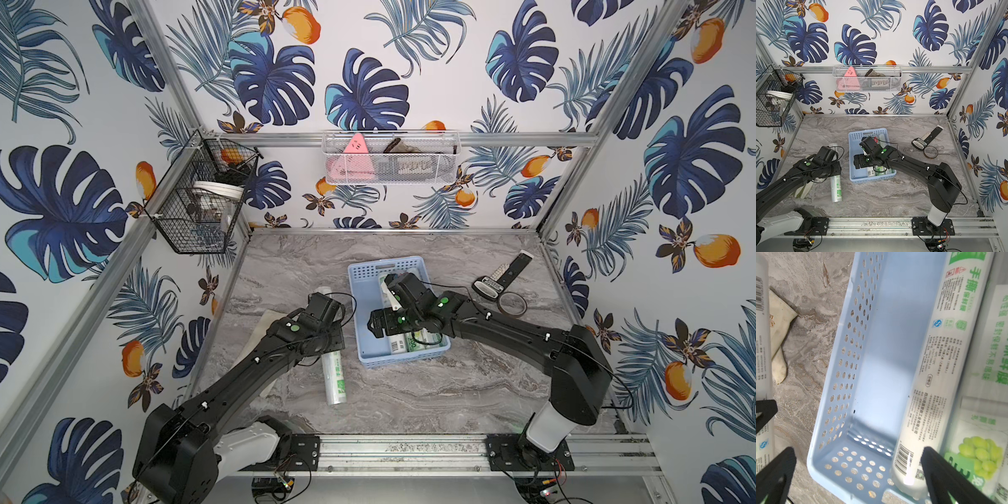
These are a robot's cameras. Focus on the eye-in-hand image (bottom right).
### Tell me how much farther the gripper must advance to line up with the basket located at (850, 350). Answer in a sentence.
Along where the gripper points, the separation between its tips and the basket located at (850, 350) is 130 millimeters.

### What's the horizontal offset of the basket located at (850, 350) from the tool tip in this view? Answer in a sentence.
Compared with the fingertips, the basket located at (850, 350) sits off to the side by 17 millimeters to the left.

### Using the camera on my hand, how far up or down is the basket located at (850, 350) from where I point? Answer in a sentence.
Aligning the fingers with the basket located at (850, 350), as seen in the wrist camera, takes a vertical move of 30 millimeters up.

